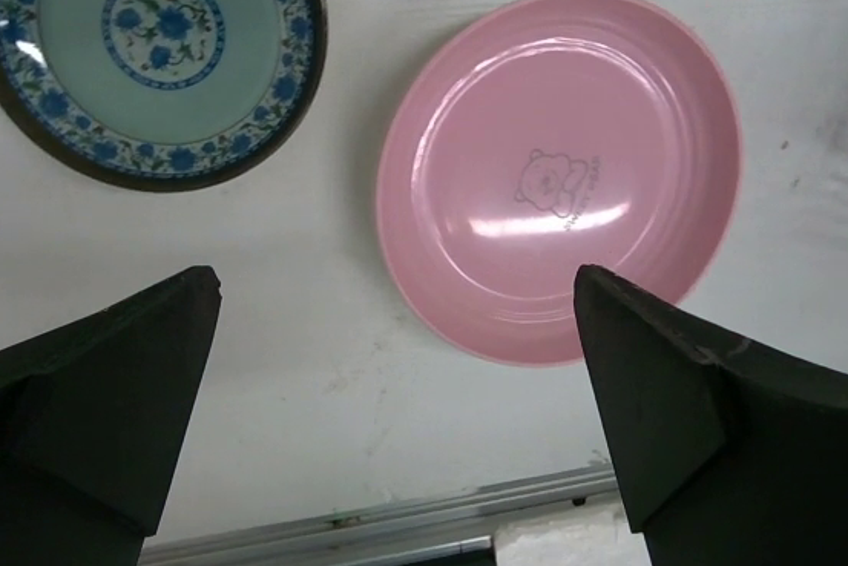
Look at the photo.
Operator: Across the image, toward the pink plate at <557, 174>, which way does the metal rail at <382, 534> need to go? Left or right? Return JSON.
Robot: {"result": "right"}
Operator: As seen in the frame, should the pink plate at <557, 174> be carried up or down to reach the teal blue-patterned plate at <146, 13>? Return JSON.
Robot: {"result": "up"}
Operator: Quick check: is the teal blue-patterned plate at <146, 13> on the right side of the gripper? Return JSON.
Robot: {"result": false}
Operator: For the teal blue-patterned plate at <146, 13> to reach the metal rail at <382, 534>, which vertical direction in the image does it need to move? Return JSON.
Robot: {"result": "down"}
